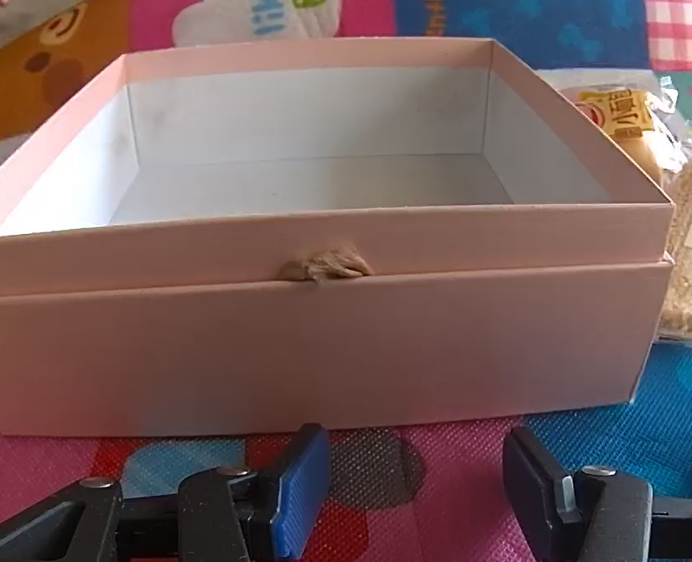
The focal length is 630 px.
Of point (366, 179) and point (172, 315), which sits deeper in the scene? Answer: Point (366, 179).
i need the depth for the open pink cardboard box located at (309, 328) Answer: 15.1 cm.
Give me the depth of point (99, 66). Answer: 43.0 cm.
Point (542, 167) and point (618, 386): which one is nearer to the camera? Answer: Point (618, 386).
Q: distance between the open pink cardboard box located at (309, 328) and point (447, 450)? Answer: 5.2 cm.
